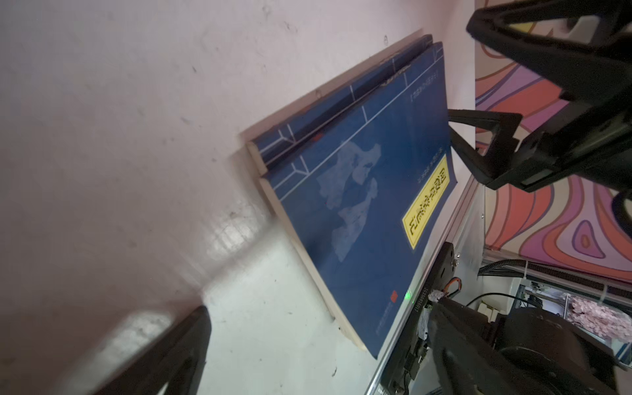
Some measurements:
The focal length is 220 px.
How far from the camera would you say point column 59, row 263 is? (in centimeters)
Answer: Approx. 6.5 cm.
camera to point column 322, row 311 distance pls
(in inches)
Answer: Approx. 6.1 in.
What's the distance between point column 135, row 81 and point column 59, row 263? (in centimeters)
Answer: Approx. 5.6 cm.
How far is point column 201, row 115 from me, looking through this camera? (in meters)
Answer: Approx. 0.084 m.
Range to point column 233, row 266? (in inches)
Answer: Approx. 4.1 in.
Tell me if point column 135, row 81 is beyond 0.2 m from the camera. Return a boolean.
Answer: False
